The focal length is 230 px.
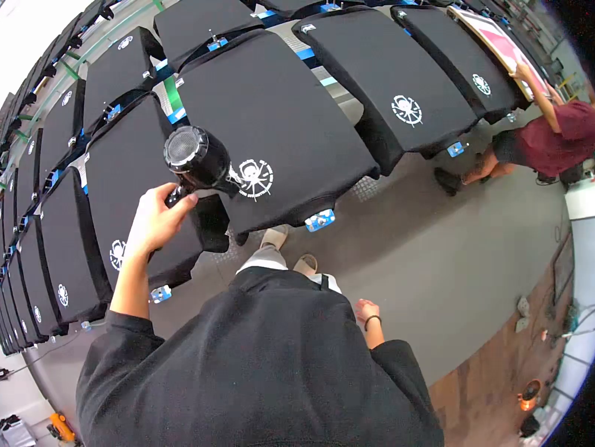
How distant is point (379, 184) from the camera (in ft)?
4.409

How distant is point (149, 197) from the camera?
0.920ft

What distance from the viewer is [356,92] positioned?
62.2cm

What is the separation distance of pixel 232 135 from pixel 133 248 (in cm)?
42.9

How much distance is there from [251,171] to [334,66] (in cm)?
45.6

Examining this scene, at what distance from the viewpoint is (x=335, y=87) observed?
1290 mm

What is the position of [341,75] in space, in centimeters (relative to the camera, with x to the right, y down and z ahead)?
(16.0, -48.4, 63.5)

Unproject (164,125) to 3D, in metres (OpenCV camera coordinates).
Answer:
(-0.426, -0.326, 0.609)

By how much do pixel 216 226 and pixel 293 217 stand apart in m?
0.231

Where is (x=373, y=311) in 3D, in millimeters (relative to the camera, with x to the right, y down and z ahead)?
(238, 265, 637)

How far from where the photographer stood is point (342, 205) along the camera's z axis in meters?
1.427

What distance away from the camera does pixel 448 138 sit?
568 millimetres

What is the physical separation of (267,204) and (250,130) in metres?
0.210

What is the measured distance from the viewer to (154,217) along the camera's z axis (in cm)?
27.4

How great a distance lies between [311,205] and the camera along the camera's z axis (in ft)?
1.888

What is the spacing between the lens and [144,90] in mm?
624
